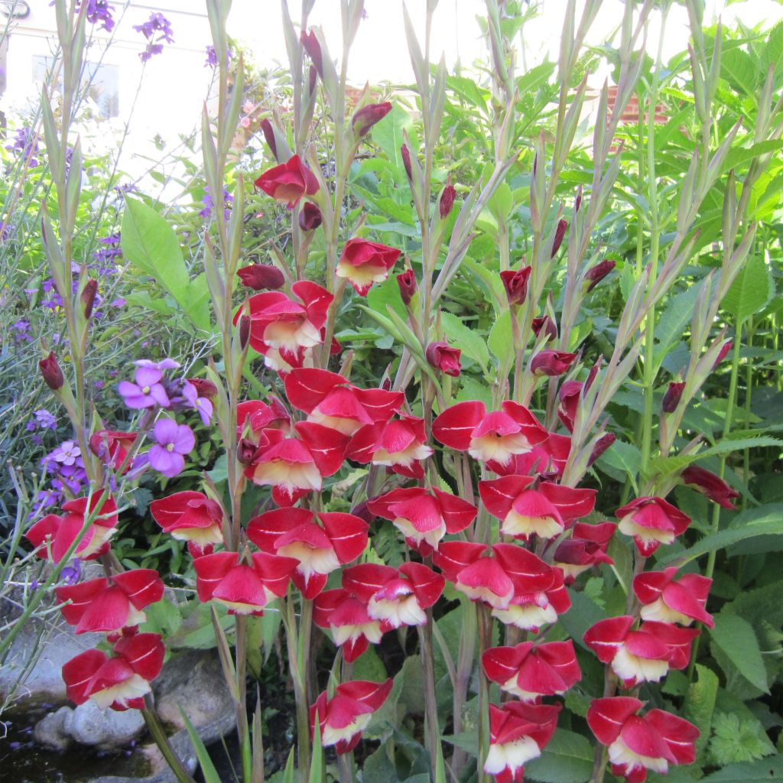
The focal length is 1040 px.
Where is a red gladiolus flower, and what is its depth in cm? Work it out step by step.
Pixel: (338, 401)
Edge pixels: (285, 385), (396, 412)
Span in pixels = sqrt((396 - 285)**2 + (412 - 385)**2) = 114 px
True span ~ 5.5 cm
Distance = focal length * true span / span in pixels = 1040 * 5.5 / 114 = 50.2 cm
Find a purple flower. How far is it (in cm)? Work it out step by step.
Pixel: (170, 446)
Edge pixels: (166, 475), (174, 421)
Span in pixels = sqrt((174 - 166)**2 + (475 - 421)**2) = 55 px
True span ~ 2.9 cm
Distance = focal length * true span / span in pixels = 1040 * 2.9 / 55 = 54.8 cm
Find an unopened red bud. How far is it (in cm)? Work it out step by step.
Pixel: (261, 276)
Edge pixels: (236, 273), (285, 279)
Span in pixels = sqrt((285 - 236)**2 + (279 - 273)**2) = 49 px
True span ~ 2.4 cm
Distance = focal length * true span / span in pixels = 1040 * 2.4 / 49 = 50.9 cm
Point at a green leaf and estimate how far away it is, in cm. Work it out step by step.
Pixel: (740, 647)
Edge pixels: (719, 612), (768, 690)
Span in pixels = sqrt((768 - 719)**2 + (690 - 612)**2) = 92 px
True span ~ 5.5 cm
Distance = focal length * true span / span in pixels = 1040 * 5.5 / 92 = 62.2 cm
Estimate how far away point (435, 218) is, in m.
0.522
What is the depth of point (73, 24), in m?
0.519
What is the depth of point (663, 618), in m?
0.533
